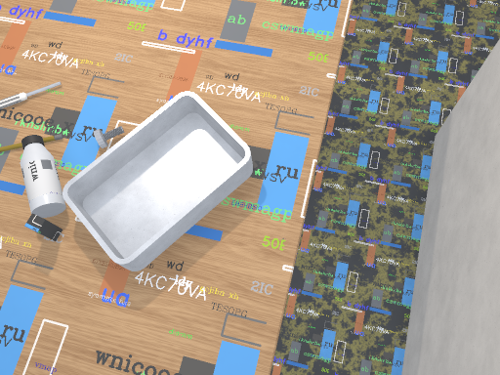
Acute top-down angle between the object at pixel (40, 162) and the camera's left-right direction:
69 degrees
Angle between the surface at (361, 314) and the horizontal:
0 degrees
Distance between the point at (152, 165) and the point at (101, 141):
8.4 cm
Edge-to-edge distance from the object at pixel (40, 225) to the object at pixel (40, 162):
1.0 cm
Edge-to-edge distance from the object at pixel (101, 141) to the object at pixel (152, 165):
3.2 cm
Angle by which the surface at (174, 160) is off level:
0 degrees
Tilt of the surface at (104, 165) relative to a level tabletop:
89 degrees
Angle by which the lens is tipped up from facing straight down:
20 degrees
